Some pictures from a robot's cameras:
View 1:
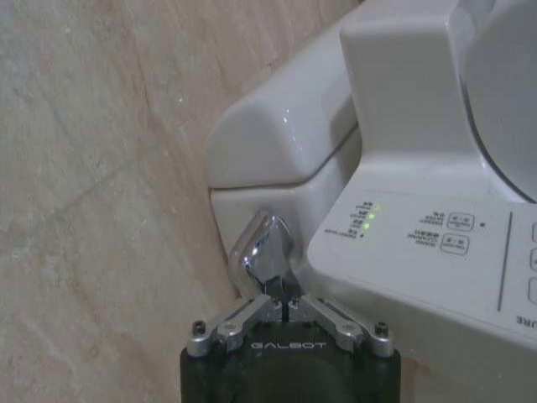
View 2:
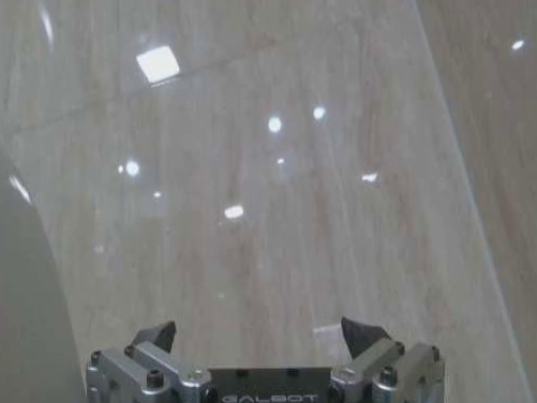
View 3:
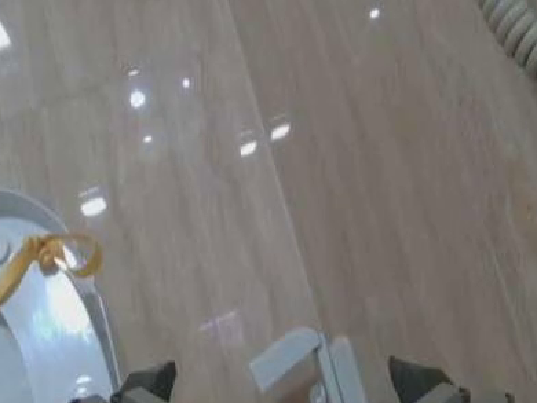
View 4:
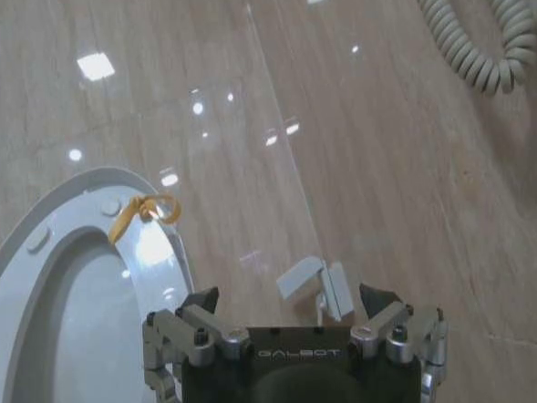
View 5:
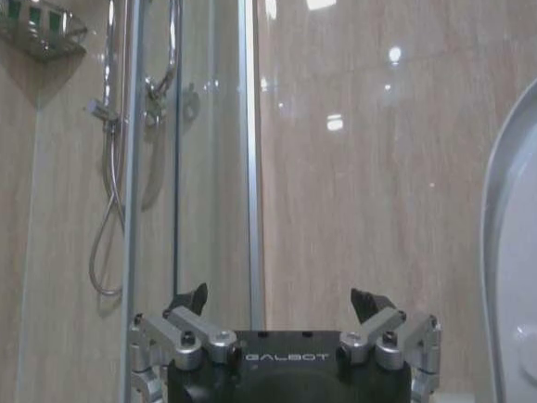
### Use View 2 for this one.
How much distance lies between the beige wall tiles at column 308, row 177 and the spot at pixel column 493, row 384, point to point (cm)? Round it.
32 centimeters

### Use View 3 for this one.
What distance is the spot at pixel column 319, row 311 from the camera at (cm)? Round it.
82 centimeters

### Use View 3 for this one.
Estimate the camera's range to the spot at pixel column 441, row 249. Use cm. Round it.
40 centimeters

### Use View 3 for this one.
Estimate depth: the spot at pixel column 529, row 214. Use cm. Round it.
29 centimeters

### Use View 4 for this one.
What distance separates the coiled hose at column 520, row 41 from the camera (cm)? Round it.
18 centimeters

